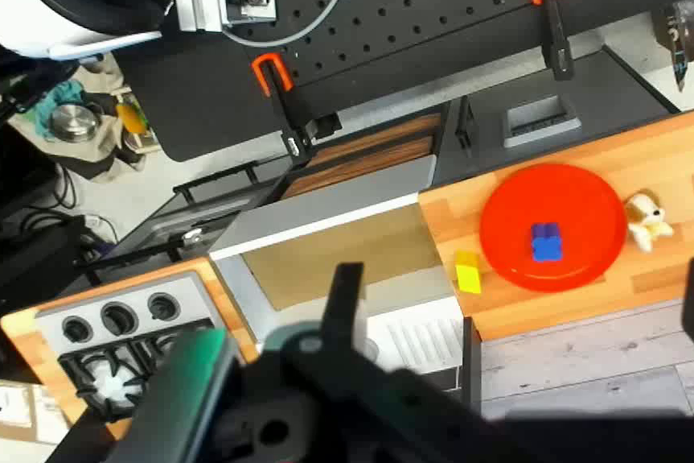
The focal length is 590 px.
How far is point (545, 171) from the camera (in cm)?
75.3
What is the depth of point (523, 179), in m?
0.762
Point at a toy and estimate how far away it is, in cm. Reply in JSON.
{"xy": [646, 221], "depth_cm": 74.7}
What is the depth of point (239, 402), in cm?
10.8
